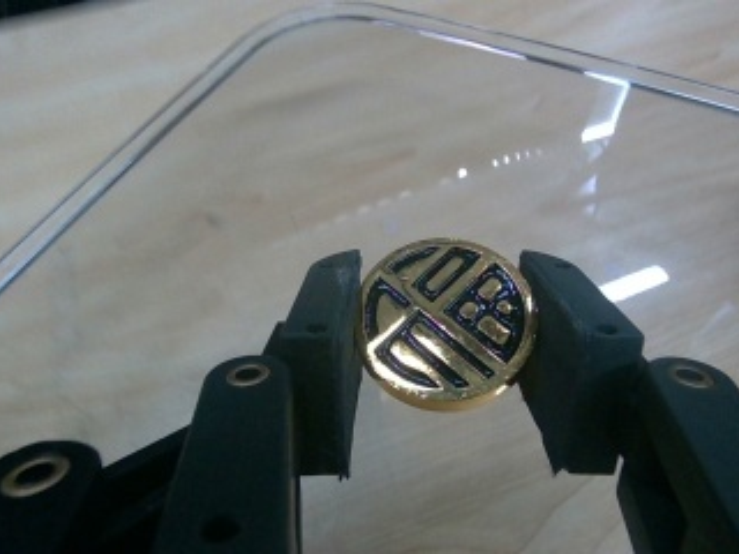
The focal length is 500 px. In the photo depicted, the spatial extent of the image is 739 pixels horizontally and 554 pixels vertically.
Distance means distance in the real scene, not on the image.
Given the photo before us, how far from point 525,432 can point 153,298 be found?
0.477 feet

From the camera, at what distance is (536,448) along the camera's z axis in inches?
6.13

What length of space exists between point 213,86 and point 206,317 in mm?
141

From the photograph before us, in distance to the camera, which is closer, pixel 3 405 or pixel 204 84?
pixel 3 405

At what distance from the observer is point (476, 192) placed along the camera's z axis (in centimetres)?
21.4

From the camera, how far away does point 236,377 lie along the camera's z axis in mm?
73

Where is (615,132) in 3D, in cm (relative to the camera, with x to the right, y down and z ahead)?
(11.5, -6.7, 22.7)

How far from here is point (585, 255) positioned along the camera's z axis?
0.19 m

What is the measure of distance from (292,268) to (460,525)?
0.11 metres

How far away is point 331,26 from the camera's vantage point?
0.29 meters

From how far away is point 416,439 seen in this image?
0.527 ft

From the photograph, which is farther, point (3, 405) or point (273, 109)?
point (273, 109)

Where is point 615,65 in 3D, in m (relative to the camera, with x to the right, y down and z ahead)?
(0.128, -0.110, 0.254)

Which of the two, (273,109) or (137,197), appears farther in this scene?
(273,109)

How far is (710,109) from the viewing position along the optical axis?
0.23 m

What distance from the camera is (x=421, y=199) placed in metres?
0.21

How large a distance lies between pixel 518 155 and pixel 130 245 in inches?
6.81

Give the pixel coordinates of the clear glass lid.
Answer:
[190, 208]
